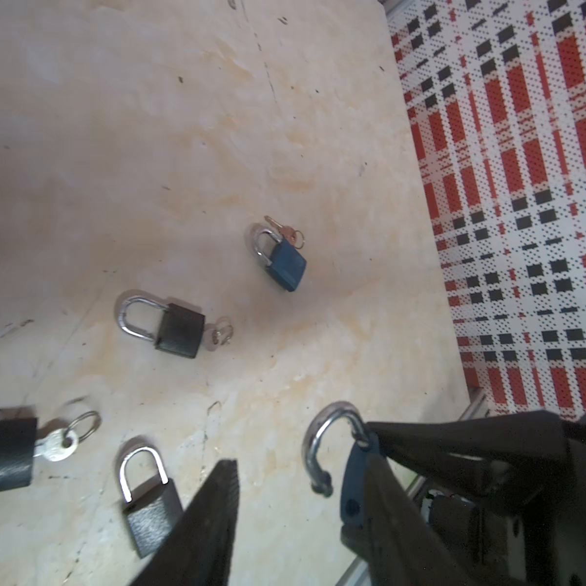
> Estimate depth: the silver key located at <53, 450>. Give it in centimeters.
18.3 cm
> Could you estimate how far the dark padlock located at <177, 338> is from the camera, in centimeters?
23.3 cm
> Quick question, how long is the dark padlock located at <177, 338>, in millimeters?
58 mm
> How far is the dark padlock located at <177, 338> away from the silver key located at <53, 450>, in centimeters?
8.8 cm
